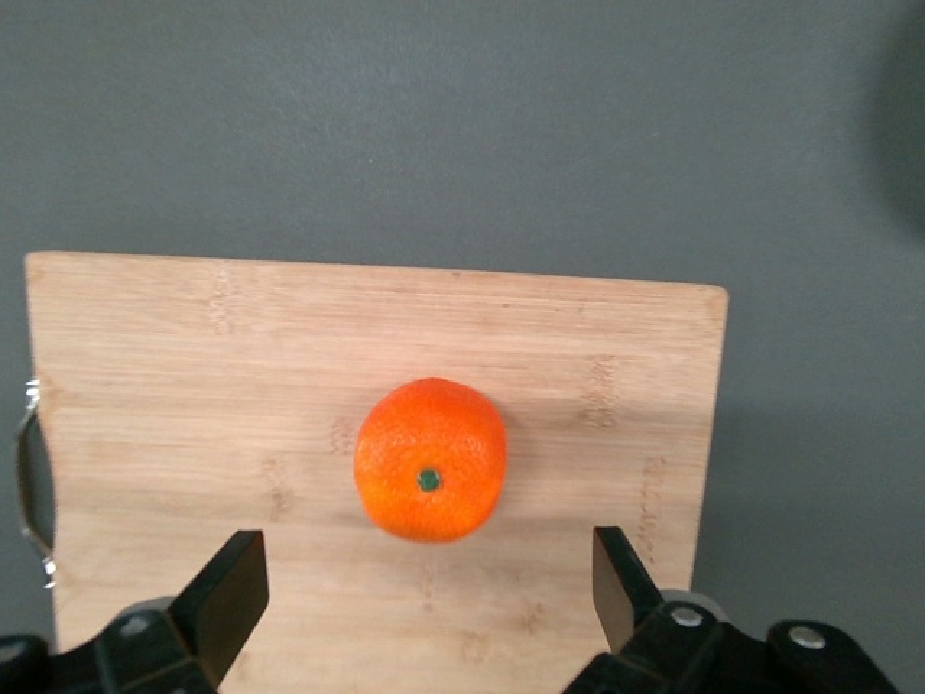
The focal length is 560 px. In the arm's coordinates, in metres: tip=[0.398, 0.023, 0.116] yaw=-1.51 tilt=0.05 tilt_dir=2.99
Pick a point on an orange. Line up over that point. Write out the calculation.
Orange: pixel (431, 441)
Where the gripper would land: (442, 489)
Offset right in the picture ≈ -0.004 m
Offset up in the picture ≈ 0.019 m
Picture right, in the arm's axes = (cos(yaw), sin(yaw)) = (cos(-1.51), sin(-1.51)) = (0.061, -0.998)
Picture up, in the arm's axes = (-sin(yaw), cos(yaw)) = (0.998, 0.061)
Move = offset right · picture right + offset up · picture up = -0.004 · (0.061, -0.998) + 0.019 · (0.998, 0.061) = (0.019, 0.005) m
Goal = tip + move = (0.398, 0.023) + (0.019, 0.005) = (0.417, 0.028) m
Distance to move = √(0.019² + 0.005²) = 0.01965 m
Lined up already (within 0.02 m)? 0.01965 < 0.02, so yes
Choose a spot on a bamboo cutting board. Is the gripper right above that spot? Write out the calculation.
Bamboo cutting board: pixel (210, 386)
Where the gripper would land: (442, 489)
Offset right in the picture ≈ -0.115 m
Offset up in the picture ≈ 0.033 m
Picture right, in the arm's axes = (cos(yaw), sin(yaw)) = (cos(-1.51), sin(-1.51)) = (0.061, -0.998)
Picture up, in the arm's axes = (-sin(yaw), cos(yaw)) = (0.998, 0.061)
Move = offset right · picture right + offset up · picture up = -0.115 · (0.061, -0.998) + 0.033 · (0.998, 0.061) = (0.026, 0.117) m
Goal = tip + move = (0.398, 0.023) + (0.026, 0.117) = (0.424, 0.140) m
Distance to move = √(0.026² + 0.117²) = 0.120 m
Lined up (within 0.02 m)? 0.120 ≥ 0.02, so no
